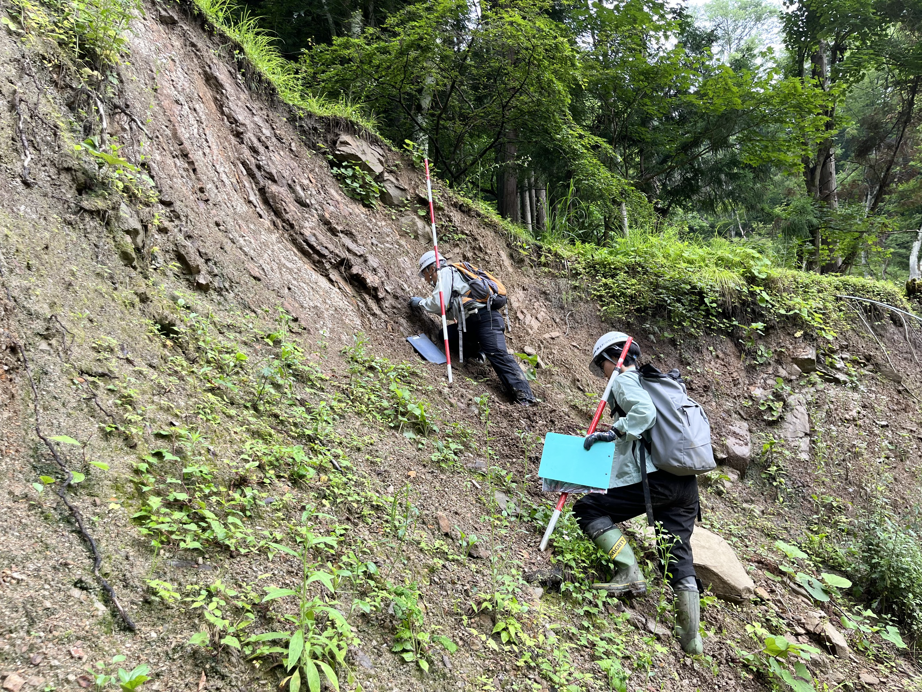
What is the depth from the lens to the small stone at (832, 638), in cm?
433.2
